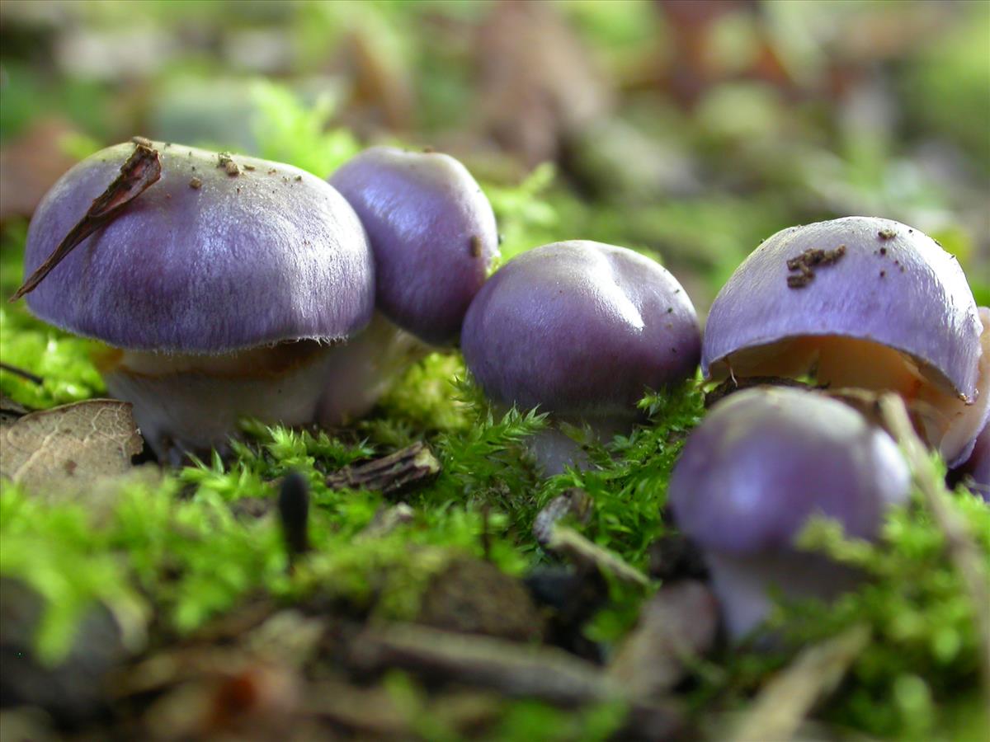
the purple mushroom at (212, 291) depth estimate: 0.152 m
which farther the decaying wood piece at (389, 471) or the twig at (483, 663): the decaying wood piece
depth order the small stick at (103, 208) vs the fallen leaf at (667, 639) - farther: the small stick
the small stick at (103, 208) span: 0.025 m
